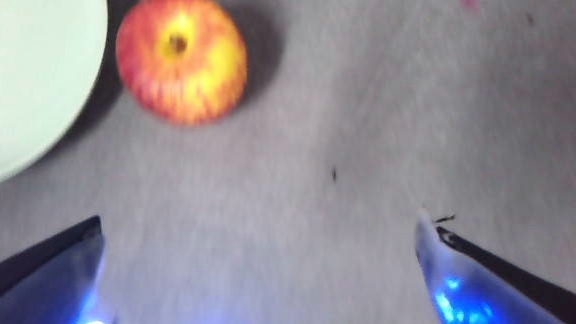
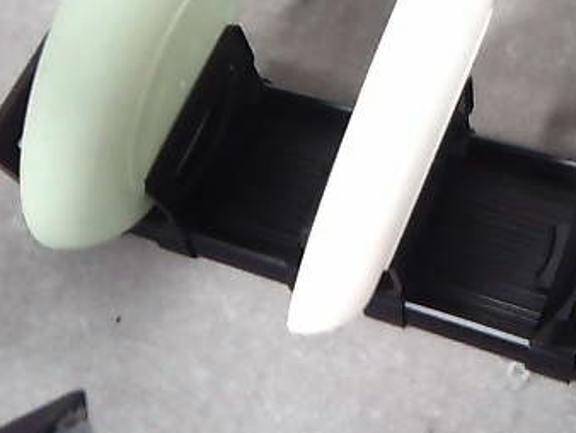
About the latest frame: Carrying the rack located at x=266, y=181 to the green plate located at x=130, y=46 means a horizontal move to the left in the frame.
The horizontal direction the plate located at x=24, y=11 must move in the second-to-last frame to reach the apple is right.
